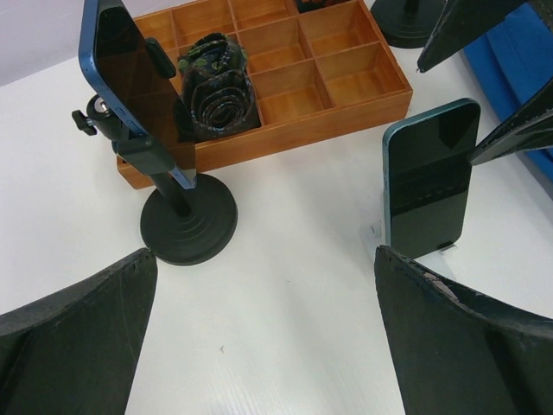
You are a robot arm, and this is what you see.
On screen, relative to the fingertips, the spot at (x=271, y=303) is lower.
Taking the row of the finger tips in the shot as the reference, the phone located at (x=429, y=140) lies above it.
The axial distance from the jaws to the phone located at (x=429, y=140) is 12 centimeters.
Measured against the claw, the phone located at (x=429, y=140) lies right.
